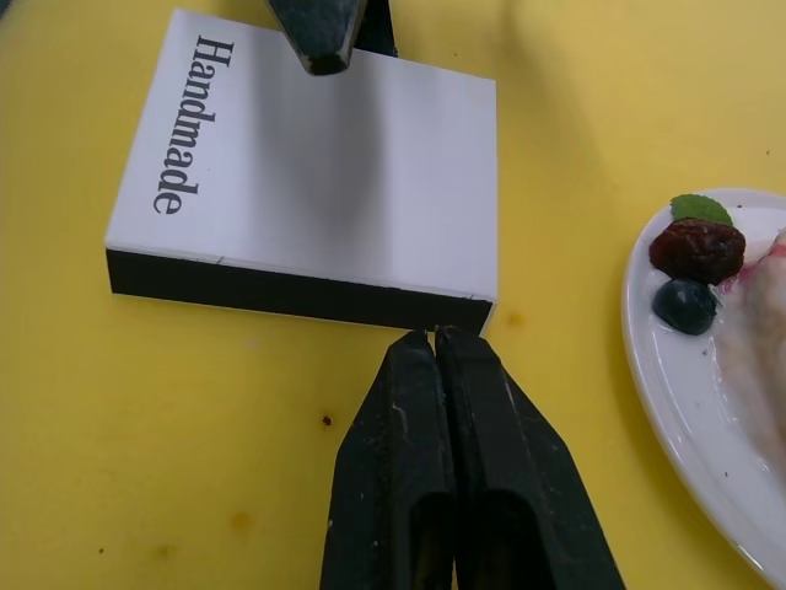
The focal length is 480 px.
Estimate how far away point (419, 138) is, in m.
0.12
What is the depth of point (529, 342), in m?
0.12
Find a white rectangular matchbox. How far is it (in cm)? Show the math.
Location: (285, 191)
Endpoints: (131, 149), (496, 198)
Size in pixels = sqrt((496 - 131)**2 + (198 - 149)**2) = 368 px
Actual size ~ 8.2 cm
Distance = focal length * actual size / size in pixels = 480 * 8.2 / 368 = 10.7 cm
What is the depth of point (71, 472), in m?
0.09
